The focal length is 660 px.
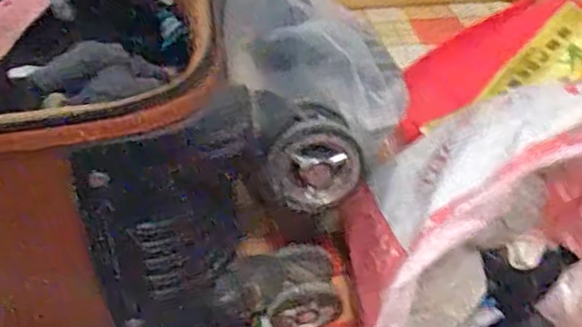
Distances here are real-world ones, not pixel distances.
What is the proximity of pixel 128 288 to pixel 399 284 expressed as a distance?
191mm

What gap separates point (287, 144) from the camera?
1.185ft

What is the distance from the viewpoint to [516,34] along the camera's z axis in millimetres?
688

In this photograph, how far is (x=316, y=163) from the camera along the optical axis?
0.365 m

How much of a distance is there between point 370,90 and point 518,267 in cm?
16.6

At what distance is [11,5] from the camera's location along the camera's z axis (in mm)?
599

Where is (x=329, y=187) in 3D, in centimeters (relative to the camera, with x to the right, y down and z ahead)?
(2.2, 1.4, 37.6)

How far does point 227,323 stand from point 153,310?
0.059 metres

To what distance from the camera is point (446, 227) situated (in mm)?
299

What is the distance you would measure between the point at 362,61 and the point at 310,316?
0.191 meters

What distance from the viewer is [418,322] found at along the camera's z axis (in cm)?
41.6

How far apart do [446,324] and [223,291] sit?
0.148m

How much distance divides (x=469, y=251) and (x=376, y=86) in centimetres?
12.5

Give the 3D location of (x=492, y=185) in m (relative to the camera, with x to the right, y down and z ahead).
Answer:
(0.090, 0.011, 0.300)

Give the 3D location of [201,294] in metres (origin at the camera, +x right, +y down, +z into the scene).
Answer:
(-0.059, 0.087, 0.428)

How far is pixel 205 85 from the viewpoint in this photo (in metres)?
0.338

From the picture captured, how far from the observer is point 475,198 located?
0.982 feet

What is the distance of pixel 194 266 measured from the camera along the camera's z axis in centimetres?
41.4
